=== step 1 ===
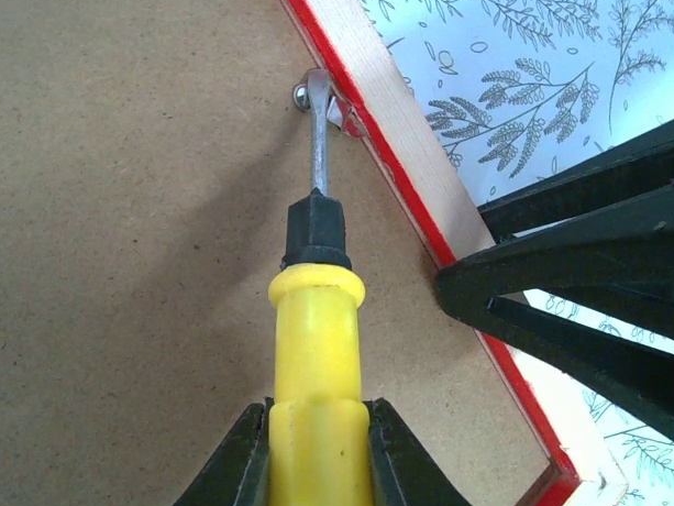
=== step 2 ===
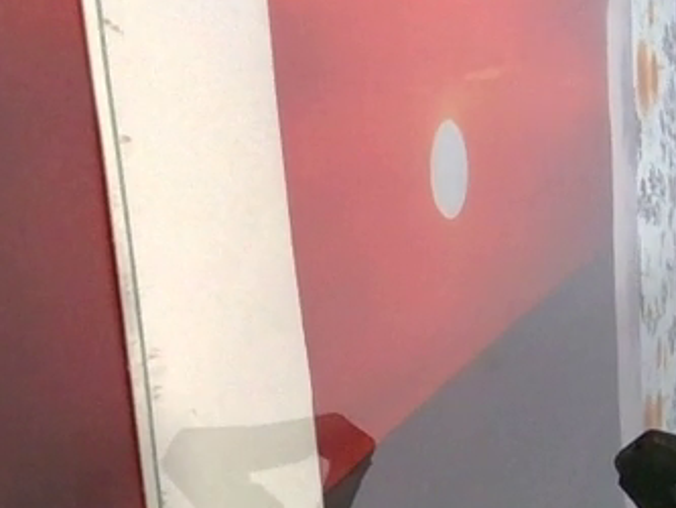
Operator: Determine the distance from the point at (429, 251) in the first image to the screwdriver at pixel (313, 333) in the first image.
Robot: 7.1 centimetres
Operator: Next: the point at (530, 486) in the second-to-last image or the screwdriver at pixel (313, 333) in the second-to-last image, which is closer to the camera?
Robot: the screwdriver at pixel (313, 333) in the second-to-last image
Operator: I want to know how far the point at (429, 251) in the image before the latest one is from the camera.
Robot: 14.5 centimetres
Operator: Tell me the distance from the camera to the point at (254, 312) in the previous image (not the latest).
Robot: 12.0 centimetres
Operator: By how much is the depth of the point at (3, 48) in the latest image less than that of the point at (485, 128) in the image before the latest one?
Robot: 7.7 centimetres
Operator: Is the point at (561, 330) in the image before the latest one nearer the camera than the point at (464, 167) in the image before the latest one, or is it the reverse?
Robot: the point at (561, 330) in the image before the latest one
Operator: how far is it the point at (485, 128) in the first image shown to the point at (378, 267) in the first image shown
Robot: 7.2 centimetres
